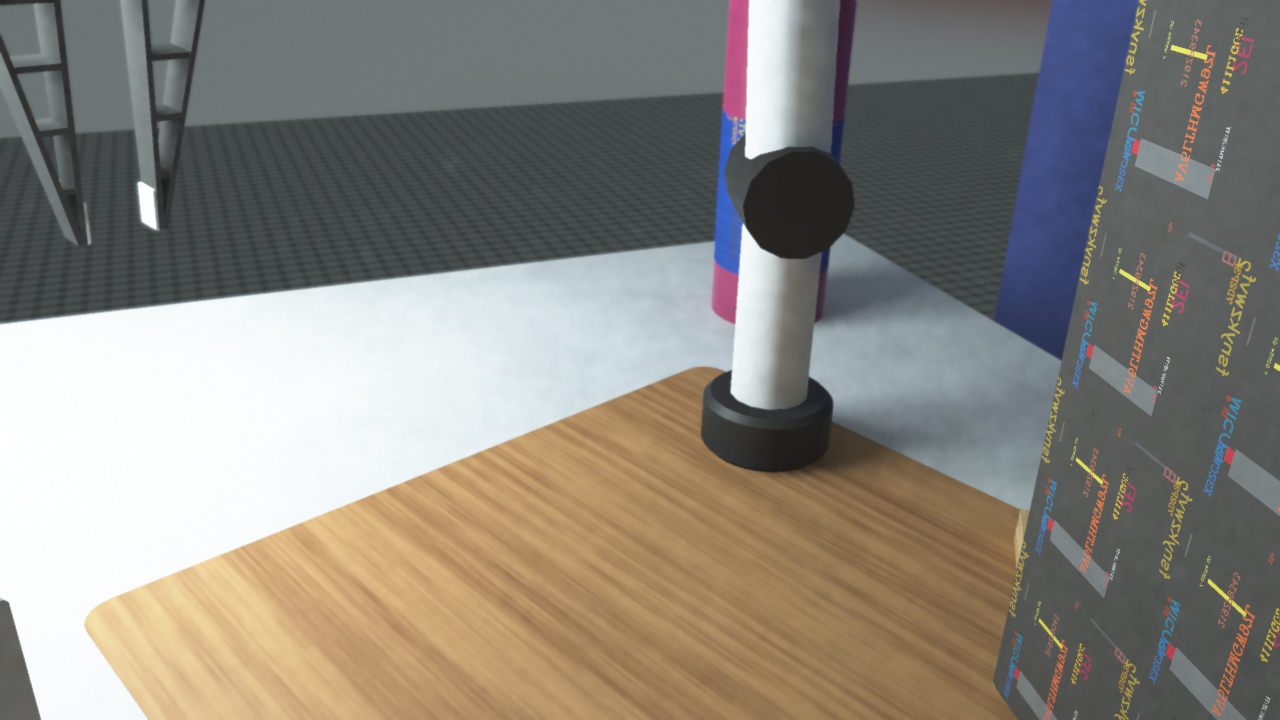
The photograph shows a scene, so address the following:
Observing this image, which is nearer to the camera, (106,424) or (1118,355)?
(1118,355)

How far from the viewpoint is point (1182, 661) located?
35.9 cm

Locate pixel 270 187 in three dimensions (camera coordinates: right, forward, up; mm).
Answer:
(-1263, 3765, 590)

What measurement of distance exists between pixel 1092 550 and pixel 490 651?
0.846 ft

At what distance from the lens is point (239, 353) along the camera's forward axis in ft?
2.513

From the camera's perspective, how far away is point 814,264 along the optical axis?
1.991 feet

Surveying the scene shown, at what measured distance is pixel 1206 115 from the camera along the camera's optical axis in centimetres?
33.3

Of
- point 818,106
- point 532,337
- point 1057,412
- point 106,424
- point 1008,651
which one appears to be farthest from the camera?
point 532,337

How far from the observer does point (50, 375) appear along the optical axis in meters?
0.728

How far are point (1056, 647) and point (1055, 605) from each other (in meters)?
0.017

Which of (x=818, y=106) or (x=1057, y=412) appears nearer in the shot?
(x=1057, y=412)

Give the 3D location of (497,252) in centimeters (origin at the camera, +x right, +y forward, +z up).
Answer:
(-42.1, 325.1, 31.7)

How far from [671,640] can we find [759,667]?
0.042 meters

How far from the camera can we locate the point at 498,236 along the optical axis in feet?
11.084

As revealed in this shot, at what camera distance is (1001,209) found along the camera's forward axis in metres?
3.771

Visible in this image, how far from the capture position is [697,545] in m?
0.574

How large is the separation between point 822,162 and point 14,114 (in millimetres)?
395

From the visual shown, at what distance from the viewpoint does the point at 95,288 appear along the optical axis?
291.8cm

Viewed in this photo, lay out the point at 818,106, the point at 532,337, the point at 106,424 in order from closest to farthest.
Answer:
the point at 818,106, the point at 106,424, the point at 532,337

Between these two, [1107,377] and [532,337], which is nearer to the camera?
[1107,377]

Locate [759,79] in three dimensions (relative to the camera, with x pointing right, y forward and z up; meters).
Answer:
(0.061, 0.565, 0.144)

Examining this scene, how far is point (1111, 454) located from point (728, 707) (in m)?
0.189

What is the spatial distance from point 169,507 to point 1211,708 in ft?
1.637
